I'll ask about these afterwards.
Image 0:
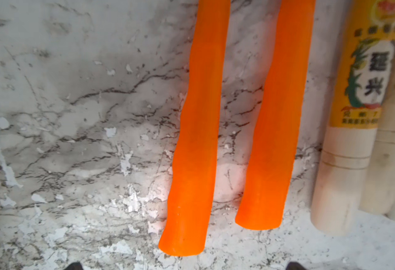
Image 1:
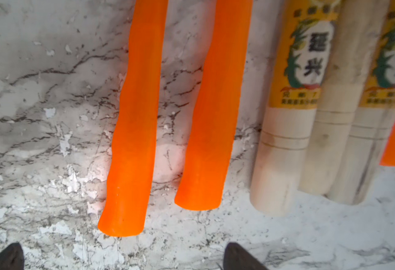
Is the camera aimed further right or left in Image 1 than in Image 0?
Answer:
right
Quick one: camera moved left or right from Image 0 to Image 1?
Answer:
right
